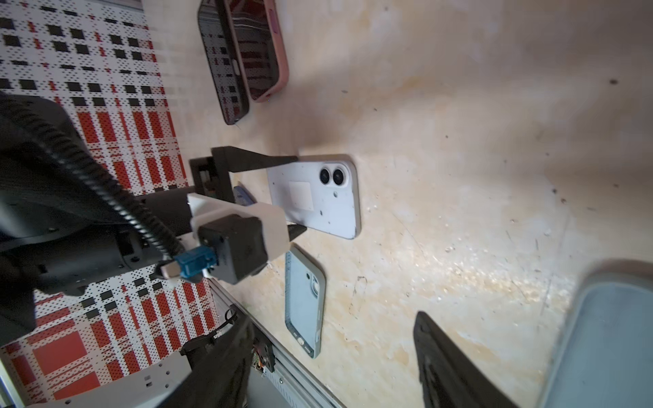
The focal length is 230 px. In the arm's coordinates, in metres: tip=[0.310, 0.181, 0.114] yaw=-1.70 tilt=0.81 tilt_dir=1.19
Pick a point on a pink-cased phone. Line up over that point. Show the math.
Pink-cased phone: at (269, 49)
Going straight down, the gripper lands at: (432, 243)
Gap right in the picture ≈ -0.175 m
Gap up in the picture ≈ 0.147 m
Picture right, in the arm's axes = (cos(yaw), sin(yaw)) = (cos(-1.70), sin(-1.70)) = (-0.129, -0.992)
Picture up, in the arm's axes = (-sin(yaw), cos(yaw)) = (0.992, -0.129)
Move = gap right * picture right + gap up * picture up = -0.175 * (-0.129, -0.992) + 0.147 * (0.992, -0.129) = (0.168, 0.155) m
New position = tip + move = (0.310, 0.181) + (0.168, 0.155) = (0.478, 0.336) m
Distance to move = sqrt(0.168^2 + 0.155^2) = 0.229 m
Already lined up (within 0.02 m)? 0.229 >= 0.02, so no
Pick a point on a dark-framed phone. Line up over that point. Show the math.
Dark-framed phone: at (220, 64)
Going straight down, the gripper lands at: (432, 243)
Gap right in the picture ≈ -0.302 m
Gap up in the picture ≈ 0.154 m
Picture right, in the arm's axes = (cos(yaw), sin(yaw)) = (cos(-1.70), sin(-1.70)) = (-0.129, -0.992)
Picture up, in the arm's axes = (-sin(yaw), cos(yaw)) = (0.992, -0.129)
Move = gap right * picture right + gap up * picture up = -0.302 * (-0.129, -0.992) + 0.154 * (0.992, -0.129) = (0.192, 0.280) m
New position = tip + move = (0.310, 0.181) + (0.192, 0.280) = (0.502, 0.461) m
Distance to move = sqrt(0.192^2 + 0.280^2) = 0.340 m
Already lined up (within 0.02 m)? 0.340 >= 0.02, so no
